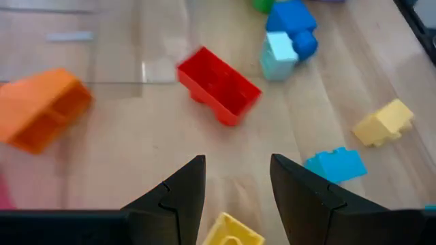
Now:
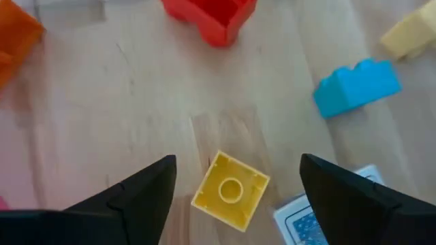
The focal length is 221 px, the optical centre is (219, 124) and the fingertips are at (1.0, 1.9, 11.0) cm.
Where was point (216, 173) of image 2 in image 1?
[220, 230]
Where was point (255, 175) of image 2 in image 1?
[252, 236]
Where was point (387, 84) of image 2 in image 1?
[356, 168]
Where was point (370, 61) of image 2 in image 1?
[344, 149]
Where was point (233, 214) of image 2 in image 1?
out of view
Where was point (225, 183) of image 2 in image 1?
[227, 241]
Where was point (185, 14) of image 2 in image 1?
[206, 102]
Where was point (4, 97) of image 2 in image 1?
[50, 150]
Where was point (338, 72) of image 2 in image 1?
[320, 155]
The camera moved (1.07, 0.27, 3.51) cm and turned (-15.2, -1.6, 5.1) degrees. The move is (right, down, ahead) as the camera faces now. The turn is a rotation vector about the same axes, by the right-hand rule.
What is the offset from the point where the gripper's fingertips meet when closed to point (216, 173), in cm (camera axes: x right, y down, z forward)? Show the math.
Same point in image 1: (220, 230)
Lens distortion: small
Corrected for the turn = (220, 230) rotated by (15.2, 1.6, -5.1) degrees = (232, 164)
Shift in x = 232 - 216 = 16 px
Pixels from centre = 232 - 219 = 13 px
Depth = (focal length * move right - pixels from centre * move ahead) / shift = (221 * 1.07 - 13 * 3.51) / 16 = (236.47 - 45.63) / 16 = 190.84 / 16 = 11.9 cm
Right of the camera = (x - centre x) * depth / focal length = (216 - 219) * 11.9 / 221 = -0.2 cm
Down from the camera = (y - centre y) * depth / focal length = (173 - 124) * 11.9 / 221 = 2.6 cm
From the fingertips = (right, down, depth) - fingertips = (-0.2, 2.6, 11.9) - (1.0, 1.9, 11.0) = (-1.2, 0.7, 0.9) cm
Would closing now pinch that exact spot? maybe
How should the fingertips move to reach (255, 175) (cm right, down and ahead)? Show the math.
Same point in image 1: (252, 236)
Lens distortion: small
Corrected for the turn = (252, 236) rotated by (15.2, 1.6, -5.1) degrees = (262, 167)
Shift in y = 167 - 175 = -8 px, too small to triangulate
Depth by eye: about 12.0 cm
Right of the camera = (x - centre x) * depth / focal length = (255 - 219) * 12.0 / 221 = 2.0 cm
Down from the camera = (y - centre y) * depth / focal length = (175 - 124) * 12.0 / 221 = 2.8 cm
From the fingertips = (right, down, depth) - fingertips = (2.0, 2.8, 12.0) - (1.0, 1.9, 11.0) = (1.0, 0.9, 1.0) cm
Would closing now pinch that exact spot? maybe
